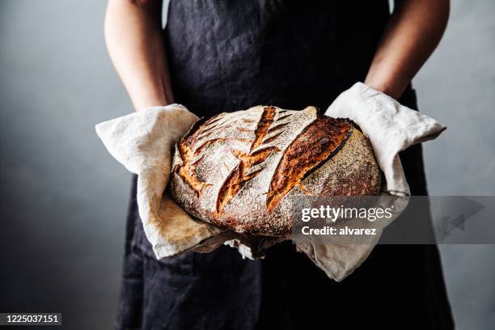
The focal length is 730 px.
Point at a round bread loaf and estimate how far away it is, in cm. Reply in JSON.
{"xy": [268, 166], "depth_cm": 96.2}
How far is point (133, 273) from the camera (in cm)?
137.3
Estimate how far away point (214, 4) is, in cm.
123.1
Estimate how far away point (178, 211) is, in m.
1.009
